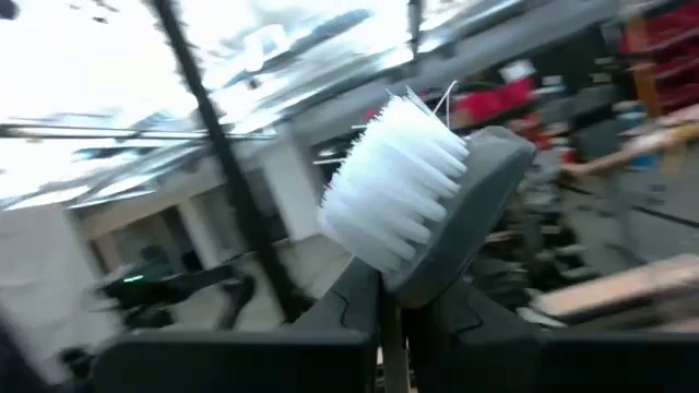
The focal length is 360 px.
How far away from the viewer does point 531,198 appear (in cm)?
204.1

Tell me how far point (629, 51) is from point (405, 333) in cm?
516.3

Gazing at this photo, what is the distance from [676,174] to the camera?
3.21 meters

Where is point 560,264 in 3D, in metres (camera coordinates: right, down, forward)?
(1.248, 0.393, 2.089)

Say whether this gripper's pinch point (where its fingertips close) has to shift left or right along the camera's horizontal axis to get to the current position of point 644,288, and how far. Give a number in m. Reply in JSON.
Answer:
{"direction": "right", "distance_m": 0.502}

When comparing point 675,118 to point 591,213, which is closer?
point 675,118

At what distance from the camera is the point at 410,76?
15.569ft

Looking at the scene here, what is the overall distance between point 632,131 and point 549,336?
8.906 ft

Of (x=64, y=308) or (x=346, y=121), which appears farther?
(x=346, y=121)

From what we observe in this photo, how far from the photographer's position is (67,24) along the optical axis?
2.60 meters

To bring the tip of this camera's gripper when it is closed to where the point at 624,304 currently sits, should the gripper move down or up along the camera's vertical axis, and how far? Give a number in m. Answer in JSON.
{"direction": "down", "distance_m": 0.162}

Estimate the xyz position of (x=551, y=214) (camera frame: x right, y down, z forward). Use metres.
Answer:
(1.160, 0.091, 2.039)

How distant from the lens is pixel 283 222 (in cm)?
497.6

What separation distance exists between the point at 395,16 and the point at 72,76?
315.0cm

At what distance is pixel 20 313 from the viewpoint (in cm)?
175.2

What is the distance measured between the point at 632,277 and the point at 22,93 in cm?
419.9

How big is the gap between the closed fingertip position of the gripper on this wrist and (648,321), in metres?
0.67

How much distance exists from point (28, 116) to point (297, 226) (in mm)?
3029

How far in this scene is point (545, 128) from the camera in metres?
2.06

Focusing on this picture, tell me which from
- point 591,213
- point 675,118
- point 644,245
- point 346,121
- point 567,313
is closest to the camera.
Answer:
point 567,313

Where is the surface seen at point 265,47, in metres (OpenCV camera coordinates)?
(-0.913, -1.620, 3.763)

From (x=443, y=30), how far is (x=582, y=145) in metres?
3.02

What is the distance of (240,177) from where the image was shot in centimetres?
63.1

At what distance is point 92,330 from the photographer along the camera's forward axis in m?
2.04

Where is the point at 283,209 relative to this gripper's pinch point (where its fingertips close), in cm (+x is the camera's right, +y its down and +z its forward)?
(-96.1, 12.5, 484.9)

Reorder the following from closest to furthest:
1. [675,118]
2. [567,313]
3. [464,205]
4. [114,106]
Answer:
[464,205], [567,313], [675,118], [114,106]

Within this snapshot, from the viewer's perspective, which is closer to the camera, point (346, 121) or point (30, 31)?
point (30, 31)
